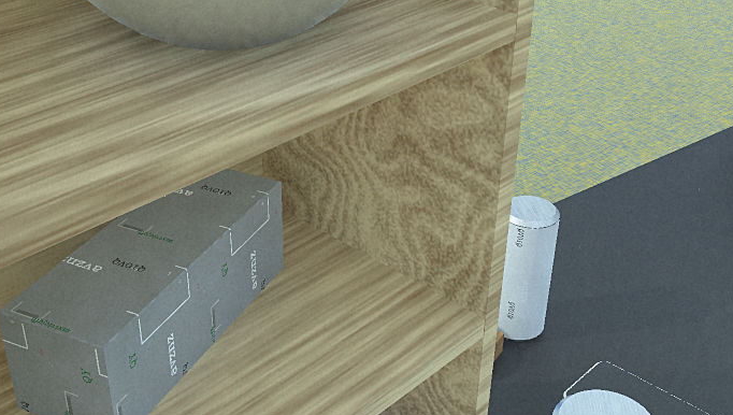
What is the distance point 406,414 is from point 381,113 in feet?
0.757

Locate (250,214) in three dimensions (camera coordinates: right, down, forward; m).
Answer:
(-0.070, 0.004, 0.579)

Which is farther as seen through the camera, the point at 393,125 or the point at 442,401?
the point at 442,401

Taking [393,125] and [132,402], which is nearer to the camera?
[132,402]

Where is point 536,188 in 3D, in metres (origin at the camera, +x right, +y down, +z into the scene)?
(0.469, -0.052, 2.664)

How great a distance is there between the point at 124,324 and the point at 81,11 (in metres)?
0.162

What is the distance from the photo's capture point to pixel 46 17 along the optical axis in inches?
19.03

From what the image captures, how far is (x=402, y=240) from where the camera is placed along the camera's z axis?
62.7 centimetres

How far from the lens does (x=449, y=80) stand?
547 mm

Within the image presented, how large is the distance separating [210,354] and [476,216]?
0.177 m

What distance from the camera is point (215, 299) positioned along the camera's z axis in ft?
1.844

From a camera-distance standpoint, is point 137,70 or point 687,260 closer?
point 137,70

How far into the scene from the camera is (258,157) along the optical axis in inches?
27.47

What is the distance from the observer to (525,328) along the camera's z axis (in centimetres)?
90.4

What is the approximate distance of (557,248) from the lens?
1.054m

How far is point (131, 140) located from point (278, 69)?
3.47 inches

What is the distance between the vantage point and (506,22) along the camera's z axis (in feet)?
1.620

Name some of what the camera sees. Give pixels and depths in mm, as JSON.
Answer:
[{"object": "box", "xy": [142, 303], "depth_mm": 496}, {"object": "can", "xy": [528, 267], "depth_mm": 868}]
